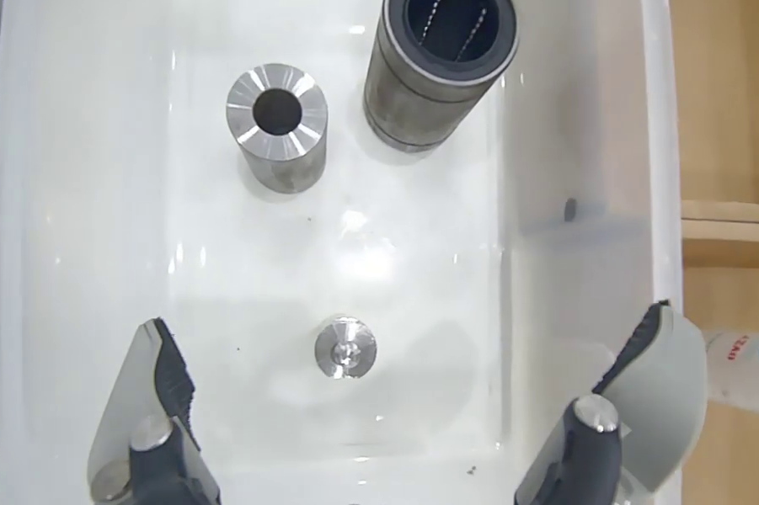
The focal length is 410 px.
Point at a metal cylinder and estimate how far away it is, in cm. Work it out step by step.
Position in the image: (448, 21)
Edges: (382, 9), (483, 95)
Size in pixels = sqrt((483 - 382)^2 + (95 - 9)^2) = 133 px
True size: about 4.6 cm
Distance = focal length * true size / size in pixels = 410 * 4.6 / 133 = 14.2 cm
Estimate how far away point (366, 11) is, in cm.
20.5
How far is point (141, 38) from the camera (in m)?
0.177
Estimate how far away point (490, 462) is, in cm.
21.7
